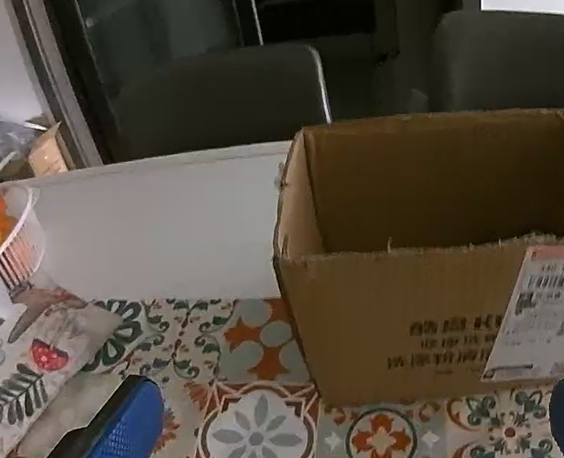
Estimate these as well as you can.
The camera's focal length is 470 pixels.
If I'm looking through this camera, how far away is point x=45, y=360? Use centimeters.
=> approx. 38.2 cm
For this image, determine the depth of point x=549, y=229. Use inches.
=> approx. 14.8 in
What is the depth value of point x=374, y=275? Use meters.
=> approx. 0.240 m
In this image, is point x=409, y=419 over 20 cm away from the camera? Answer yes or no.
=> yes
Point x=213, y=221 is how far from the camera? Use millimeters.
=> approx. 563 mm
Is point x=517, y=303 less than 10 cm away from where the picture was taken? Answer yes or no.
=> no
